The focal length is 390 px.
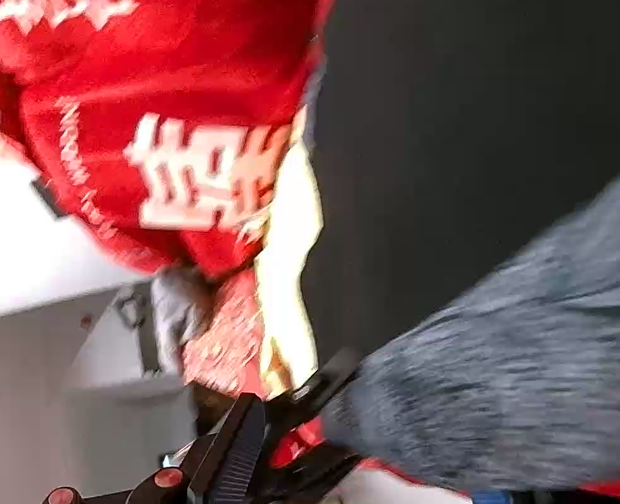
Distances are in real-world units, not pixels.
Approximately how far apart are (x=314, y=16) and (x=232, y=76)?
0.14 meters

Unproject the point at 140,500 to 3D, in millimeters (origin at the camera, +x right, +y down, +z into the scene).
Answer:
(-38, 51, 66)

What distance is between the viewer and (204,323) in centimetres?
98.1

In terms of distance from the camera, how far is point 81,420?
9.062ft

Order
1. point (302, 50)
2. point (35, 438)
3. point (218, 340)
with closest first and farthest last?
point (302, 50) → point (218, 340) → point (35, 438)

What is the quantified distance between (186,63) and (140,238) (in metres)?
0.54

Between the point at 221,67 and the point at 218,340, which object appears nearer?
the point at 221,67

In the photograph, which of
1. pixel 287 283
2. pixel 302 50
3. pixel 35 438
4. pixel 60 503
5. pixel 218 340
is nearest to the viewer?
pixel 60 503

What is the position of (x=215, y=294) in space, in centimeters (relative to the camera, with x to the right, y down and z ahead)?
(-24.8, 10.7, 100.1)

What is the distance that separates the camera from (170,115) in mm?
569

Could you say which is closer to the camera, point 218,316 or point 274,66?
point 274,66

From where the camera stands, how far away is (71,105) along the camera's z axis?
55.4cm

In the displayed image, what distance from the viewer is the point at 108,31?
0.42m

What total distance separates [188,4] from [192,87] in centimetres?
14.9

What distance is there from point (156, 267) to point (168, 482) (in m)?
1.03

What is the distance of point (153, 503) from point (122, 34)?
1.818 feet

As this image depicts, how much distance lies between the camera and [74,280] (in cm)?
170.7

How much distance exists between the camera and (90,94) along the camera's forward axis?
0.53m

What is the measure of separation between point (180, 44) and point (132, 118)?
0.613ft

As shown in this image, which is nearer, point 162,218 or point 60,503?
point 60,503

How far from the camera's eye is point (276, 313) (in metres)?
0.77

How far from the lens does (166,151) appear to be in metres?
0.64

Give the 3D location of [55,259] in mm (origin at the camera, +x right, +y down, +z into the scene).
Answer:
(-1171, -4, 1520)
